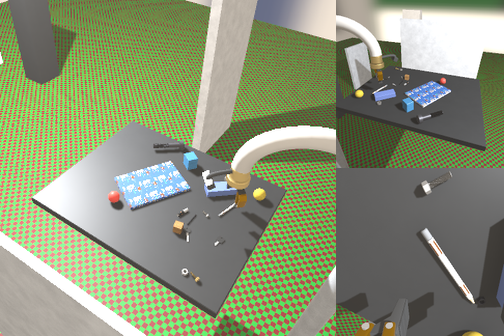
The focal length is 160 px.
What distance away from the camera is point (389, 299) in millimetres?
212

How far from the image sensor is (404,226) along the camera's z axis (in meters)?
0.169

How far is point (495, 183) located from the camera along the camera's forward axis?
5.77 inches

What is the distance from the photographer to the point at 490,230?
0.544 ft

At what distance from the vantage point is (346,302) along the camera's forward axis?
21.6cm
